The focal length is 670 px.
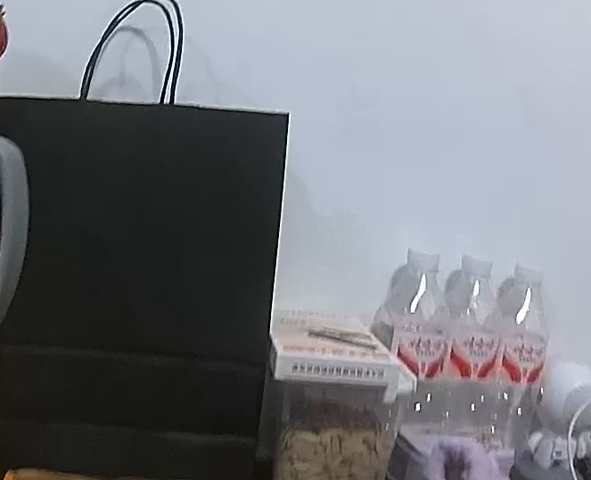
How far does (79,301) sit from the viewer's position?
50.0 cm

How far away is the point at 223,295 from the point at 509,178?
350 millimetres

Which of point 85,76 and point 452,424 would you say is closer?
point 85,76

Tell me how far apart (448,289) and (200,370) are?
0.285 meters

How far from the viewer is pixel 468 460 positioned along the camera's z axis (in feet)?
1.585

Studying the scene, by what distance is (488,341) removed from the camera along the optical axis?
2.122ft

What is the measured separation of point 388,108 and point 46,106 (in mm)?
325

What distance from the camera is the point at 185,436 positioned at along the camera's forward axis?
51.7 centimetres

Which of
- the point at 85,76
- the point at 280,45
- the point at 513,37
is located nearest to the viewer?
the point at 85,76

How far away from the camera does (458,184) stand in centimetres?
67.3

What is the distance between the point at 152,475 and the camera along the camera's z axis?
51.1 centimetres

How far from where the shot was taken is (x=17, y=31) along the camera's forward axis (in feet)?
1.859

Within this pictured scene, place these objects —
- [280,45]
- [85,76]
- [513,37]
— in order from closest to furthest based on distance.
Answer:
[85,76] → [280,45] → [513,37]

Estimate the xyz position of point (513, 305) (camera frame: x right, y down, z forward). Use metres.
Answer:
(0.232, 0.061, 0.677)

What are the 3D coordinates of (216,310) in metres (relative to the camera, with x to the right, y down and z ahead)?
(-0.062, 0.055, 0.515)

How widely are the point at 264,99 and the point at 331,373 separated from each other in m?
0.272

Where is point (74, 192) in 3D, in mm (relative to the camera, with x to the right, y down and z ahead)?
(-169, -40, 497)

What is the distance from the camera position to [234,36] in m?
0.612

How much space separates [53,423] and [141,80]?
319mm

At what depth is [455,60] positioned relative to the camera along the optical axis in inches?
26.02

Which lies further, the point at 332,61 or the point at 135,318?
the point at 332,61

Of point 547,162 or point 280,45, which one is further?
point 547,162
